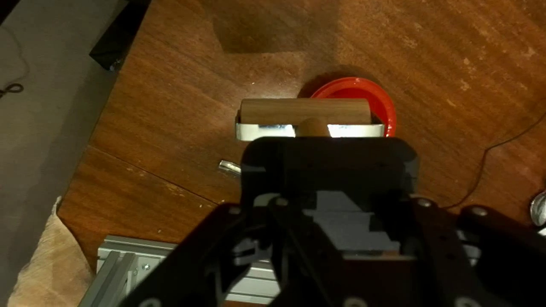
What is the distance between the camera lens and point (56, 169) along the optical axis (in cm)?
127.7

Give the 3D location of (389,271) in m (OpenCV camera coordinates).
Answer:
(0.033, 0.034, 0.091)

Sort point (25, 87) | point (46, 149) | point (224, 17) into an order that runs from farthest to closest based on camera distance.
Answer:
point (46, 149)
point (25, 87)
point (224, 17)

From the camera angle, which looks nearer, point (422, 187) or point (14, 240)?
point (422, 187)

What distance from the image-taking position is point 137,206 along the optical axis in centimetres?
53.8

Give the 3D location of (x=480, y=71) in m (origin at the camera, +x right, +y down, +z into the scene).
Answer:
(0.338, -0.138, 0.516)

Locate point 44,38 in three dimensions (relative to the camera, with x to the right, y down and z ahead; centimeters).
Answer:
(-81.7, -41.2, 111.0)

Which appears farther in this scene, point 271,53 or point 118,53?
point 118,53

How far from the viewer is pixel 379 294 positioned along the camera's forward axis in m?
0.081

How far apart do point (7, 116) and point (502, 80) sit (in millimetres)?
1542

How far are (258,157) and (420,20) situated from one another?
0.441 m

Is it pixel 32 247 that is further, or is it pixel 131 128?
pixel 32 247

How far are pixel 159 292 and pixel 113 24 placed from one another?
1.184 metres

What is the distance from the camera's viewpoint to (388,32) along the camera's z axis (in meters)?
0.480

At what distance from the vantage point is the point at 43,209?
4.380ft

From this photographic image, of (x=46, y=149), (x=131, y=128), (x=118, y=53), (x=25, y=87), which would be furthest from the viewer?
(x=46, y=149)

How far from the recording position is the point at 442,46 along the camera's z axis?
19.49 inches

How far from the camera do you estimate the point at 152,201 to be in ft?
1.762

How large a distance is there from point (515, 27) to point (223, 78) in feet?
1.537

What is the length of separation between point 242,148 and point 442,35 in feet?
1.190

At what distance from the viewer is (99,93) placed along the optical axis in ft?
3.909

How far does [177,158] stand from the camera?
51.5cm

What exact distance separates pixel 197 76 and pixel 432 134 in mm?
407
